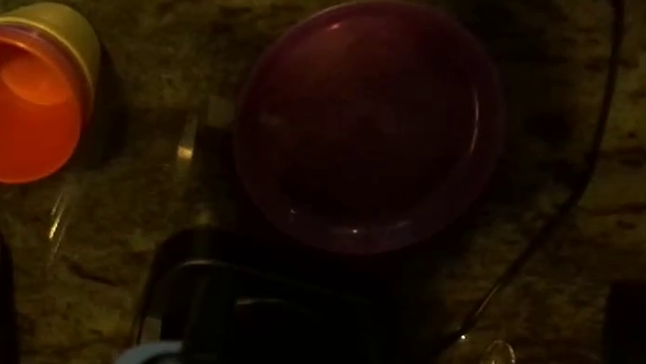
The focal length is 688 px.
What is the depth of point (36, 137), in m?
0.39
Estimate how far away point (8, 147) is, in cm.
38.0
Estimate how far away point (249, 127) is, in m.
0.48
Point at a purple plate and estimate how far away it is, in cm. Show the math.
Location: (371, 125)
Endpoints: (234, 152), (501, 103)
Size in the image = √((501 − 234)² + (152 − 103)²) = 271 px
True size ≈ 19.0 cm
Depth = focal length × true size / size in the image = 688 × 19.0 / 271 = 48.2 cm
